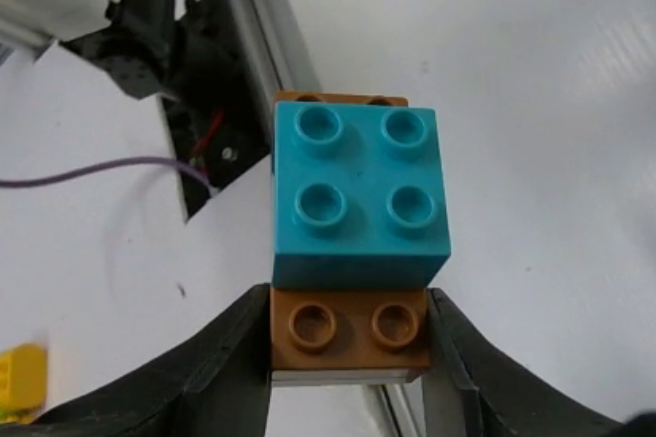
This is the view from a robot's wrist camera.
Input: Ignore everything else; how wide is the small teal brick near x=361, y=207? Reply in plain English.
Output: A grasp on the small teal brick near x=361, y=207 requires a jaw opening of about 3.0 cm.
Input: Tell me how far into the scene the orange lego near x=350, y=336 sits, measured from the camera. Reply in plain English.
Output: The orange lego near x=350, y=336 is at a depth of 12.1 cm.
